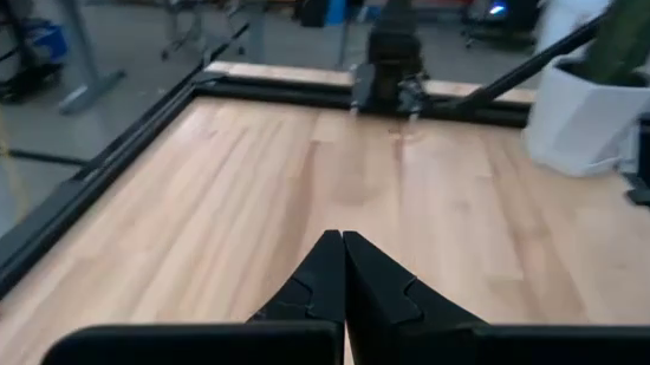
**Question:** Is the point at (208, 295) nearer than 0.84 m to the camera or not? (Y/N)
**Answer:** Y

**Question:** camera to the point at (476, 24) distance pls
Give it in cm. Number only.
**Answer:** 390

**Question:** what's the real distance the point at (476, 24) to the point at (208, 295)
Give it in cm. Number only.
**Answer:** 424

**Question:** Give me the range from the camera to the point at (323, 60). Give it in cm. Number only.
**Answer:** 328

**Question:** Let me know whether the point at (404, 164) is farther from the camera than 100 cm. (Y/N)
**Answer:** N

